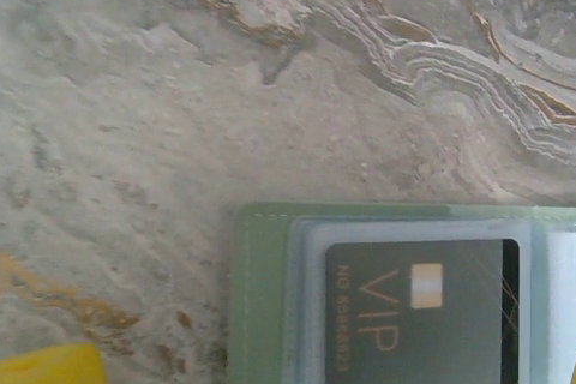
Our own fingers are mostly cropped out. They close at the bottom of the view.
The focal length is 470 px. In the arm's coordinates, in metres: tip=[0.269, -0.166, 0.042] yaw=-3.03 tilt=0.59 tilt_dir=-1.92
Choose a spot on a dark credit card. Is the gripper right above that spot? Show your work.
Dark credit card: pixel (421, 369)
Going straight down, the gripper lands at: (312, 346)
Gap right in the image ≈ 0.027 m
Gap up in the image ≈ -0.007 m
Image right, in the arm's axes = (cos(yaw), sin(yaw)) = (cos(-3.03), sin(-3.03)) = (-0.994, -0.111)
Image up, in the arm's axes = (-sin(yaw), cos(yaw)) = (0.111, -0.994)
Move = gap right × image right + gap up × image up = 0.027 × (-0.994, -0.111) + (-0.007) × (0.111, -0.994) = (-0.028, 0.004) m
Goal = tip + move = (0.269, -0.166) + (-0.028, 0.004) = (0.241, -0.162) m
Distance to move = √((-0.028)² + 0.004²) = 0.028 m
Lined up (within 0.02 m)? 0.028 ≥ 0.02, so no
